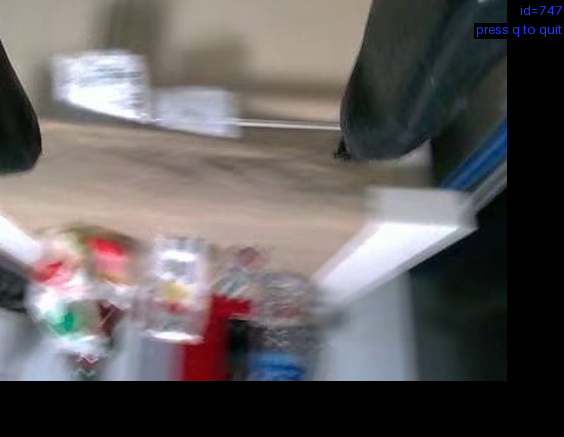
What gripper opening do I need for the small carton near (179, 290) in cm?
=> 6.5 centimeters
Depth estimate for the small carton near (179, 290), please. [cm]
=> 48.5 centimeters
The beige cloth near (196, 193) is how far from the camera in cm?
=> 43.7 centimeters
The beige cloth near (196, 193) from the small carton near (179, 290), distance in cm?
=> 10.7 centimeters
